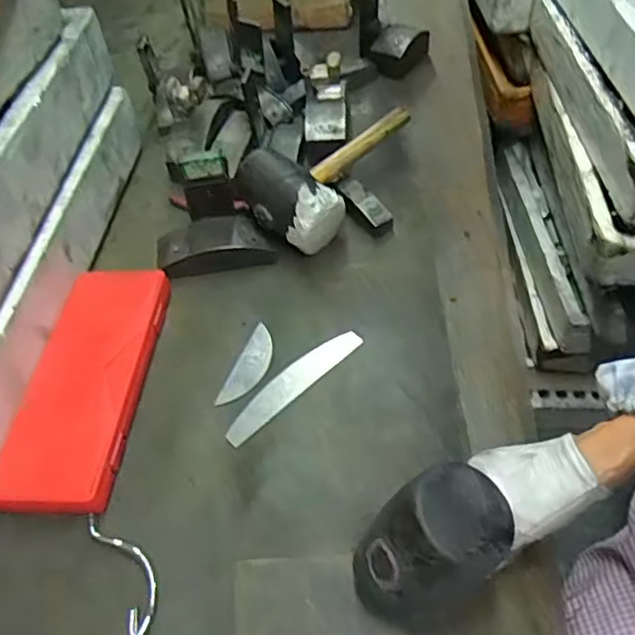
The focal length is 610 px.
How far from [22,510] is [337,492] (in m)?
0.25

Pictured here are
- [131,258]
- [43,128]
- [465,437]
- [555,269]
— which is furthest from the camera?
[555,269]

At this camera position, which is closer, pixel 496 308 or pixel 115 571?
pixel 115 571

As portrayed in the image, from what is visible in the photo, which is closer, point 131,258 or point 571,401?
point 131,258

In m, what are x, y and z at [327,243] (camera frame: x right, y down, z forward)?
(0.011, -0.082, 0.682)

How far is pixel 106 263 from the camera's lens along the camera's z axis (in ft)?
2.30

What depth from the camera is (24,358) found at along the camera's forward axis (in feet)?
1.79

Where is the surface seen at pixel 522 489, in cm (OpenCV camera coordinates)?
(13.7, 11.5, 41.2)

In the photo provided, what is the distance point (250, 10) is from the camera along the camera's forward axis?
1.02m

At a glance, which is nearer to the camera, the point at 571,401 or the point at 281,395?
the point at 281,395

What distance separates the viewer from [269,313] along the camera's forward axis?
0.64 meters

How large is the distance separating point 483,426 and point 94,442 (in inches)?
13.15

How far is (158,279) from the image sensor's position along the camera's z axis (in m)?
0.63

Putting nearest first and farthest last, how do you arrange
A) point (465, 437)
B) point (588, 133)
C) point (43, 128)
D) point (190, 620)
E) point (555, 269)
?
point (190, 620) → point (465, 437) → point (43, 128) → point (588, 133) → point (555, 269)

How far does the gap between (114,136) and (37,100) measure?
154 millimetres

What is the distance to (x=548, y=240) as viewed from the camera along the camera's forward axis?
1170 millimetres

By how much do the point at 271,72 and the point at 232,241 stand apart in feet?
1.25

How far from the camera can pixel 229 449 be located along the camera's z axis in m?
0.54

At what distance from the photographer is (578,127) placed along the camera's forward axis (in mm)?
914

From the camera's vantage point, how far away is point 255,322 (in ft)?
2.06

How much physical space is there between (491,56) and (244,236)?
844 millimetres

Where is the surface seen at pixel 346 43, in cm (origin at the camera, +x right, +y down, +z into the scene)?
(4.8, -46.2, 103.4)

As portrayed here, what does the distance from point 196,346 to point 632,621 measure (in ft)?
1.43
